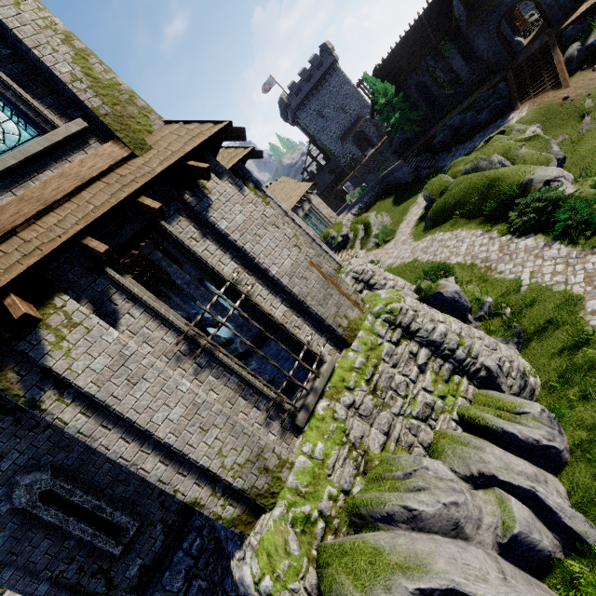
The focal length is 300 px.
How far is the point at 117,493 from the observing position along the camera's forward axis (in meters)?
7.01

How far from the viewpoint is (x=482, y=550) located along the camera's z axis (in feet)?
17.2

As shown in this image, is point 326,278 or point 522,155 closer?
point 326,278

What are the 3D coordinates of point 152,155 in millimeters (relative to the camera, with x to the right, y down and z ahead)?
(-3015, -2957, 6164)

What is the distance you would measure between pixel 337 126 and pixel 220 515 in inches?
2288

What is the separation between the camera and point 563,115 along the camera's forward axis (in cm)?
2033

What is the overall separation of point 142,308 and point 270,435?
3550 mm

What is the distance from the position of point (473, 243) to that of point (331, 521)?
13.9 metres

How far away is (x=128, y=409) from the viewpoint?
4855mm

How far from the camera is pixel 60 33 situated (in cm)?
620

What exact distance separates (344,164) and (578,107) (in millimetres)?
37550

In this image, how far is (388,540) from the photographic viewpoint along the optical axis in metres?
4.97

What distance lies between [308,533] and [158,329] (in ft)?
15.2

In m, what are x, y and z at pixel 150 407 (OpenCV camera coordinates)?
(-2.48, 1.84, 5.01)

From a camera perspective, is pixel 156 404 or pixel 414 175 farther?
pixel 414 175

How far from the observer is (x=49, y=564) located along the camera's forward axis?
6.19m

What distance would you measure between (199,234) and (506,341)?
9.95 meters

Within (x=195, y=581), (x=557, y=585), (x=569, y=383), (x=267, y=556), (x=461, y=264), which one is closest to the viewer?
(x=267, y=556)

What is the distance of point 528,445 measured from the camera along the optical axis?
684 centimetres

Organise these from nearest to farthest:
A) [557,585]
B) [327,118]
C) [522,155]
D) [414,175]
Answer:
[557,585]
[522,155]
[414,175]
[327,118]

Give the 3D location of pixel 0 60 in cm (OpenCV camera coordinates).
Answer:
(-536, -429, 537)

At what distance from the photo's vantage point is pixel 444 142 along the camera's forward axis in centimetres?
3056

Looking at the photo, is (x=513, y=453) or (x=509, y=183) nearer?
(x=513, y=453)
